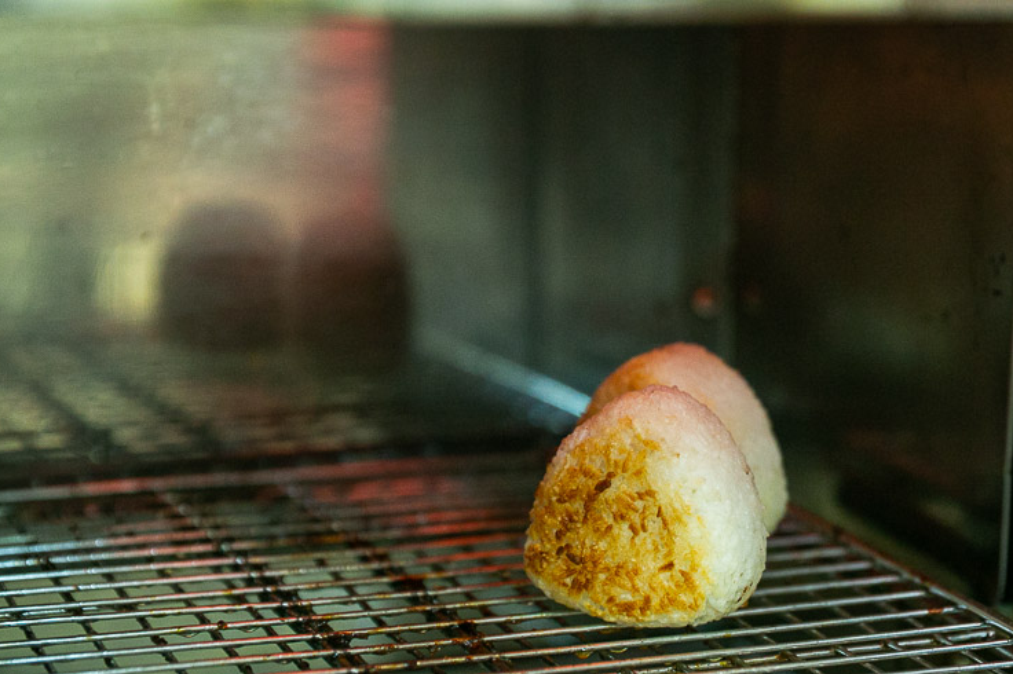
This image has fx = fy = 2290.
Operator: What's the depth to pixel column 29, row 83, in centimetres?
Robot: About 86.4 cm.
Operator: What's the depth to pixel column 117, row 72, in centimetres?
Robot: About 88.2 cm.
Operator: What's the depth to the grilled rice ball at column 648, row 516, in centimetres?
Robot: About 70.6 cm.
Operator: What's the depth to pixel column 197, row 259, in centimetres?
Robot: About 91.6 cm.
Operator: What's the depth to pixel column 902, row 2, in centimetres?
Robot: About 62.5 cm.
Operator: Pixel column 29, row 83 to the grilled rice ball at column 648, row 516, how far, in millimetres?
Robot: It comes to 324 mm.
